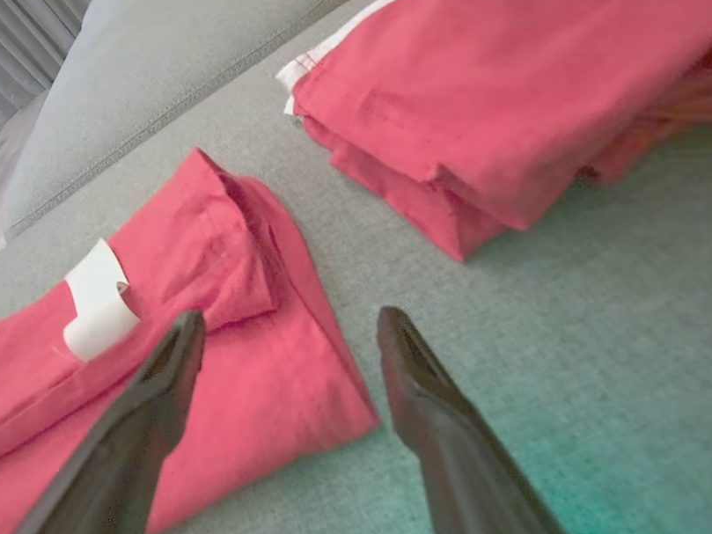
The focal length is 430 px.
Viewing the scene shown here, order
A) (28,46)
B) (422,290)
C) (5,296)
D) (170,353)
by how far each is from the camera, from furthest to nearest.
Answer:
1. (28,46)
2. (5,296)
3. (422,290)
4. (170,353)

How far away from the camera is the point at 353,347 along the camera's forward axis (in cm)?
13.4

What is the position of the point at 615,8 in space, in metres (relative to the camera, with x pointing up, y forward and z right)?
(0.065, 0.121, 0.065)

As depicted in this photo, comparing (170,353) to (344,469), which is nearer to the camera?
(170,353)

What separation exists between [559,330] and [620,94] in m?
0.06

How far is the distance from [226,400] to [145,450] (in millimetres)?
58

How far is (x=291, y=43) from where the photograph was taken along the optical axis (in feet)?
1.11

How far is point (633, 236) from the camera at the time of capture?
128 millimetres

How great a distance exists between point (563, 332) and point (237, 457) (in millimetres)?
92

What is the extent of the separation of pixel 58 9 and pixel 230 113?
3530 millimetres

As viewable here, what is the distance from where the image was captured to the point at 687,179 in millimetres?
133

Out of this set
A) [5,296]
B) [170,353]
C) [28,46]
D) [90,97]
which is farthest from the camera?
[28,46]

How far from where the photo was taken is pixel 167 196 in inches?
6.69

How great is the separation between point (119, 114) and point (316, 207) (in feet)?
1.42

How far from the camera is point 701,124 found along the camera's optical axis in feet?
0.47

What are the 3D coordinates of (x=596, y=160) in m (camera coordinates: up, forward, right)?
(0.029, 0.130, 0.065)

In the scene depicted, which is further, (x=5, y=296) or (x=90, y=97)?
(x=90, y=97)

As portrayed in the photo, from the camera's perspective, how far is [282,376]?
0.13 meters

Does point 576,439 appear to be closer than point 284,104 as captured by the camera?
Yes

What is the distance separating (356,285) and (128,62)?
56.9cm

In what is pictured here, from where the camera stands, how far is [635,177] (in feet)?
0.45

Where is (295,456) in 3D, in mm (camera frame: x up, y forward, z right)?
(-52, 116, -17)

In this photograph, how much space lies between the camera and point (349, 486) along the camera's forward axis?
111 mm
